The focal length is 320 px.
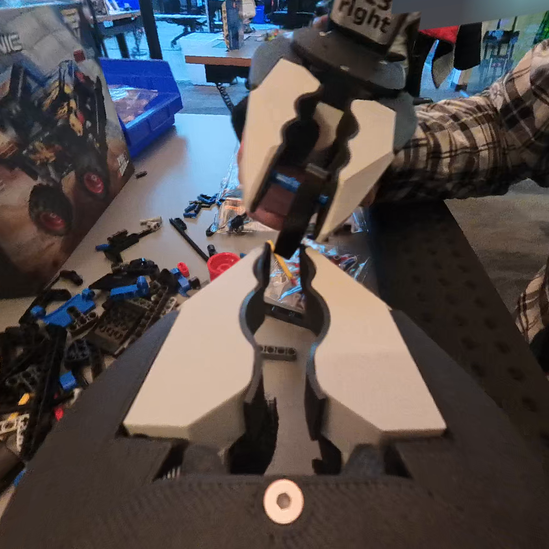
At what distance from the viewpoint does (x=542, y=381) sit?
201 millimetres

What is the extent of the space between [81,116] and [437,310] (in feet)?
1.344

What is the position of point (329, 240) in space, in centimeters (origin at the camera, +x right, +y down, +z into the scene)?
(6.2, -3.8, 35.3)

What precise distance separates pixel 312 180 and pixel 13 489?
233 millimetres

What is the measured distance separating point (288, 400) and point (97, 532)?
0.181m

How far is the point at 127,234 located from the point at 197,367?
13.07 inches

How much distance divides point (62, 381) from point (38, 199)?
6.76 inches

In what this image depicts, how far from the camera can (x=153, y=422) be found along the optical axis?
0.065 metres

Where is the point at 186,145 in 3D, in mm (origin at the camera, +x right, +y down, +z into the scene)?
(-151, -223, 562)

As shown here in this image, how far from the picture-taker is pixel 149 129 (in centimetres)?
53.2

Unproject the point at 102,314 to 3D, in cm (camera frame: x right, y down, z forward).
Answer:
(-14.1, 3.3, 26.6)

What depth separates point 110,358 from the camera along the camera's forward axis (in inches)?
9.67

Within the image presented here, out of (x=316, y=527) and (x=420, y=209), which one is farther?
(x=420, y=209)

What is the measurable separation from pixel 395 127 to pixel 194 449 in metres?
0.166

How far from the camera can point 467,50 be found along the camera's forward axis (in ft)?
5.349

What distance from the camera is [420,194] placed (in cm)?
36.0

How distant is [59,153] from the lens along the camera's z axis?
322 millimetres

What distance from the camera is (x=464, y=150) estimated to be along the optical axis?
0.330 metres

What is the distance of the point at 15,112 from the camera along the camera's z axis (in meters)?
0.272
